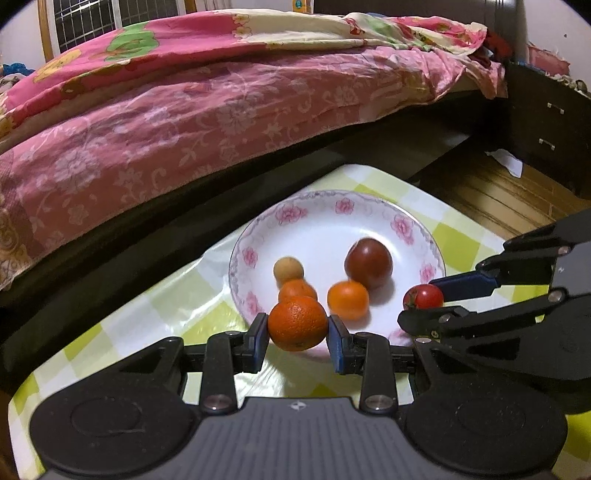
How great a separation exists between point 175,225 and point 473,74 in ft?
2.822

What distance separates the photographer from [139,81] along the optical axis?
0.197 m

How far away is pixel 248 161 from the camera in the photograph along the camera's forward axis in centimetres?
28.8

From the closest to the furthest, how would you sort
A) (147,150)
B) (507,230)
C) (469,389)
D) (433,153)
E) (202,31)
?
(469,389), (147,150), (202,31), (433,153), (507,230)

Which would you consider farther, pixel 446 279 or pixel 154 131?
pixel 154 131

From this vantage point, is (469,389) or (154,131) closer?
(469,389)

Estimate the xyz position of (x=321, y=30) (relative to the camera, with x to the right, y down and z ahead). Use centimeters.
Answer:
(3.7, -34.4, 31.3)

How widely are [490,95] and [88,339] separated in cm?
121.2

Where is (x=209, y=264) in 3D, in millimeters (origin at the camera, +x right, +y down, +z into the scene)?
(-84, 9, 257)

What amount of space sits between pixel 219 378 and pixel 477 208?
91.2 centimetres

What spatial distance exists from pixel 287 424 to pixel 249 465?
0.048 feet

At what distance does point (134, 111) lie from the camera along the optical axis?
0.193 metres

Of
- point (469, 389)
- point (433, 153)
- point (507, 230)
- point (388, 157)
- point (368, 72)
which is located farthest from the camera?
point (507, 230)

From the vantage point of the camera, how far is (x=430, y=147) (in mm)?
541

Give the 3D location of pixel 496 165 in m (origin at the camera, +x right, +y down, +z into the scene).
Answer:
(0.881, -0.397, 0.931)

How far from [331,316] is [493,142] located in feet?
4.762

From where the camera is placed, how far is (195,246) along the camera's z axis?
0.896ft

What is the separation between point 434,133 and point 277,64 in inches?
16.90

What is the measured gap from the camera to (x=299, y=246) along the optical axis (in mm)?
269

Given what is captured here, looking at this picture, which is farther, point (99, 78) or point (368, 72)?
point (368, 72)

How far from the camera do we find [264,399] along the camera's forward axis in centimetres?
6.2

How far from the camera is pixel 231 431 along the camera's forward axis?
5.0 cm

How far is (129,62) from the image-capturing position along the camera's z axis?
6.90 inches
